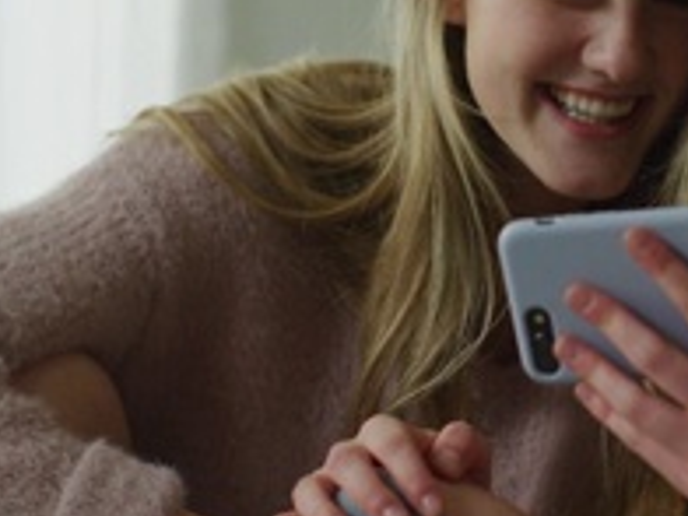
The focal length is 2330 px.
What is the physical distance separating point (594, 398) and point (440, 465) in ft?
0.49

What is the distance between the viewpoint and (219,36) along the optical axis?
10.8 feet

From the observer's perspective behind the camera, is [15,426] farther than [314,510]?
Yes

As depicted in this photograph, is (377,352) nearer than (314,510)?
No

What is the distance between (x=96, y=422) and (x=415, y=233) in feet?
0.75

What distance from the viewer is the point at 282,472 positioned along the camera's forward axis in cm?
152

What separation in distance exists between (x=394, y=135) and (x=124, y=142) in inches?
6.9

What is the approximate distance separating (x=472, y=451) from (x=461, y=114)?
40 cm

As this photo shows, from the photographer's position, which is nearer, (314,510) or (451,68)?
(314,510)

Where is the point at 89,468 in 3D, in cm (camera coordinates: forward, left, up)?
(131, 14, -12)

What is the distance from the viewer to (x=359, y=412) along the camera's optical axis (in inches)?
58.8

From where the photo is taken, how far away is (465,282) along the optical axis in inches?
56.5

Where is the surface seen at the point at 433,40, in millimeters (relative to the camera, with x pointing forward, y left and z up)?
(1493, -57, 140)

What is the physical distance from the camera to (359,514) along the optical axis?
3.58 ft

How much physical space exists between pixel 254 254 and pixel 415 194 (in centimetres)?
11

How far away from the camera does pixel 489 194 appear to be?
146 centimetres

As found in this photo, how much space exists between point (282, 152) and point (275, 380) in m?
0.15

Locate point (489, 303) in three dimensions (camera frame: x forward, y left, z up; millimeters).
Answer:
(1447, -91, -28)

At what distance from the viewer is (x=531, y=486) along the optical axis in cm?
148

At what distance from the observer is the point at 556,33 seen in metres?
1.41

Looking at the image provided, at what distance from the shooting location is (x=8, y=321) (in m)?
1.40
